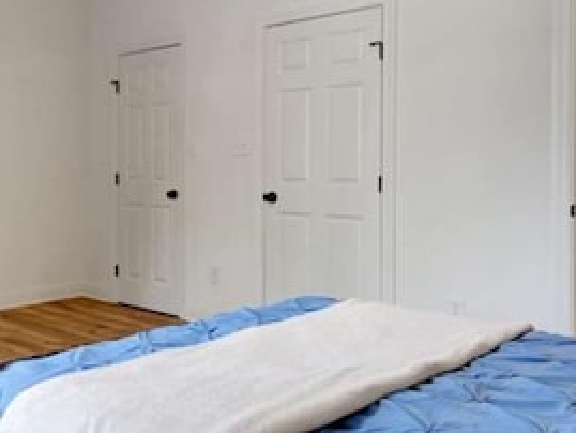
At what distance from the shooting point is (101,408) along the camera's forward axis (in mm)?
1342

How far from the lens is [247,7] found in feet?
14.8

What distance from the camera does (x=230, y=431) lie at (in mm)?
1261

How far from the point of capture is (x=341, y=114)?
4.21 meters

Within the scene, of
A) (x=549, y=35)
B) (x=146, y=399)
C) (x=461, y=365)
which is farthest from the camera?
(x=549, y=35)

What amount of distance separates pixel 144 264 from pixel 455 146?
8.36ft

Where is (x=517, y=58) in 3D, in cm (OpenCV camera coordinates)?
(109, -79, 362)

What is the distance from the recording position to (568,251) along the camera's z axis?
138 inches

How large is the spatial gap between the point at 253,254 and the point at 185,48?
161cm

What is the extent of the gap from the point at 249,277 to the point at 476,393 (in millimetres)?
3014

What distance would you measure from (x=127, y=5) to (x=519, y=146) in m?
3.17

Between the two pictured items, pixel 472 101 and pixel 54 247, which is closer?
pixel 472 101

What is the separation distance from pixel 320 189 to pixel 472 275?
1.03 metres

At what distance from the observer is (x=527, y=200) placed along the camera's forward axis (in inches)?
142

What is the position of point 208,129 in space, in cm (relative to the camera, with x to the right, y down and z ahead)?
(-59, -63, 477)

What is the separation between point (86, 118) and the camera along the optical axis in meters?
5.56

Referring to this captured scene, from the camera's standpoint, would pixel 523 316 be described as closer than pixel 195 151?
Yes

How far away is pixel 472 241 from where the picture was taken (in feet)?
12.4

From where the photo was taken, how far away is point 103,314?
16.2ft

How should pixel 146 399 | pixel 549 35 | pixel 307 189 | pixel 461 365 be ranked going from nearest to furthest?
pixel 146 399 → pixel 461 365 → pixel 549 35 → pixel 307 189

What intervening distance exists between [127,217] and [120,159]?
49 centimetres

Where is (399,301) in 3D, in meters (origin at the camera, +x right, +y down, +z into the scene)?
(0.59, 0.47, 4.02)

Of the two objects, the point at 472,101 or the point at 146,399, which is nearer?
the point at 146,399
